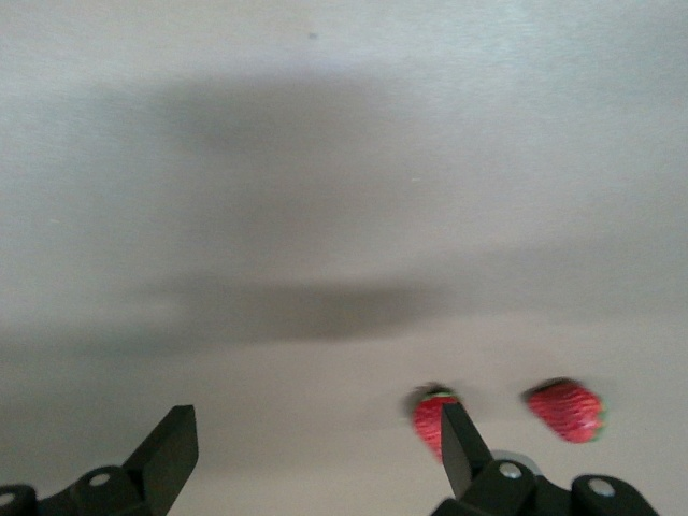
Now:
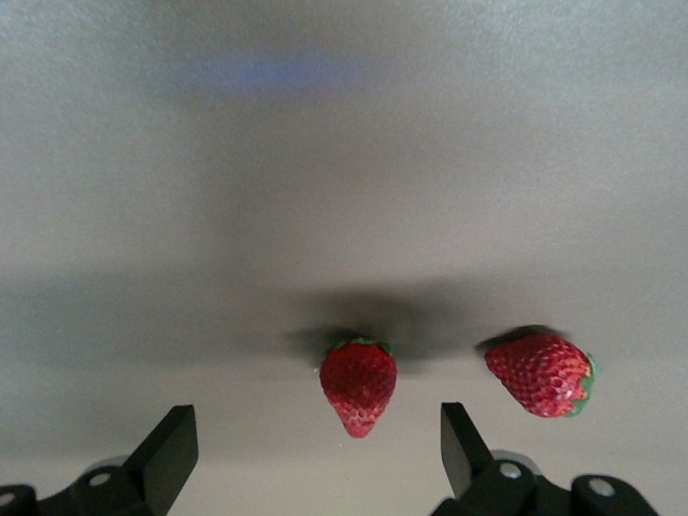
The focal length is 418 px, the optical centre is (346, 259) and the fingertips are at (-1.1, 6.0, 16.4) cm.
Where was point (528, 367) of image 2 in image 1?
[558, 407]
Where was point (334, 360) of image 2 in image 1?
[422, 410]
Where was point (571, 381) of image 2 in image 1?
[589, 415]
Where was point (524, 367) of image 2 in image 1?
[555, 407]
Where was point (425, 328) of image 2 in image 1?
[483, 384]
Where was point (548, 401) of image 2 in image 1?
[574, 431]
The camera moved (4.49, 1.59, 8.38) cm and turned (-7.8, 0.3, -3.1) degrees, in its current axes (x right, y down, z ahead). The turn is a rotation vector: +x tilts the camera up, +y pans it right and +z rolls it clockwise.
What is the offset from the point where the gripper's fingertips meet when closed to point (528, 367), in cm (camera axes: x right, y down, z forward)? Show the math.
In image 1: (558, 407)
Lens distortion: small, but the parallax is too slight for a reliable depth
Depth ~ 15.6 cm
Right of the camera = (x - centre x) * depth / focal length = (528 - 346) * 15.6 / 418 = 6.8 cm
Down from the camera = (y - centre y) * depth / focal length = (367 - 259) * 15.6 / 418 = 4.0 cm
Offset = (right, down, depth) - fingertips = (6.8, 4.0, 15.6) - (-1.1, 6.0, 16.4) = (7.9, -2.0, -0.8) cm
Would the fingertips close on that exact spot? no
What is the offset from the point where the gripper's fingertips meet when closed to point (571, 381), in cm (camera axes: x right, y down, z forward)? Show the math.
In image 1: (589, 415)
Lens distortion: small, but the parallax is too slight for a reliable depth
Depth ~ 15.0 cm
Right of the camera = (x - centre x) * depth / focal length = (571 - 346) * 15.0 / 418 = 8.1 cm
Down from the camera = (y - centre y) * depth / focal length = (381 - 259) * 15.0 / 418 = 4.4 cm
Offset = (right, down, depth) - fingertips = (8.1, 4.4, 15.0) - (-1.1, 6.0, 16.4) = (9.2, -1.6, -1.4) cm
Would the fingertips close on that exact spot? no
